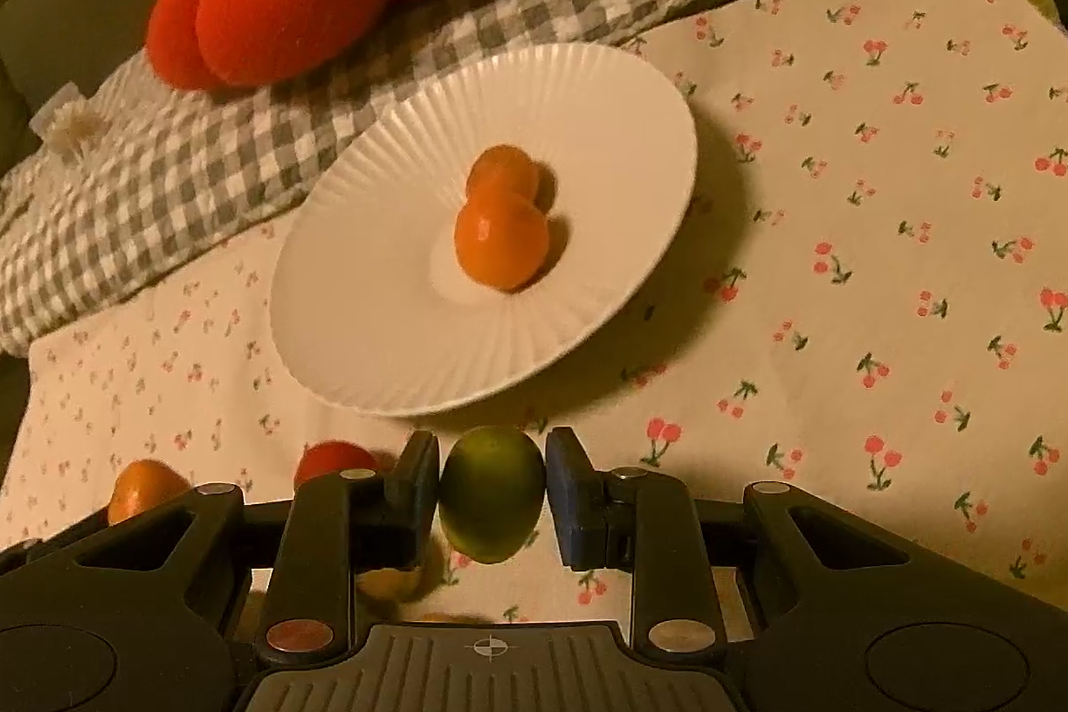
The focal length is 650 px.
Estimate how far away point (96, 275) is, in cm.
47.6
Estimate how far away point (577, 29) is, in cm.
34.9
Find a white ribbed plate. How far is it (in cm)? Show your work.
Location: (382, 325)
Edge pixels: (290, 372), (673, 85)
Size in pixels = √((673 - 290)² + (372 - 85)²) = 479 px
Actual size ≈ 20.6 cm
Depth = focal length × actual size / size in pixels = 650 × 20.6 / 479 = 28.0 cm
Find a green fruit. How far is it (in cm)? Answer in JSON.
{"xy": [493, 471], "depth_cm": 12.8}
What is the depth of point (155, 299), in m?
0.461
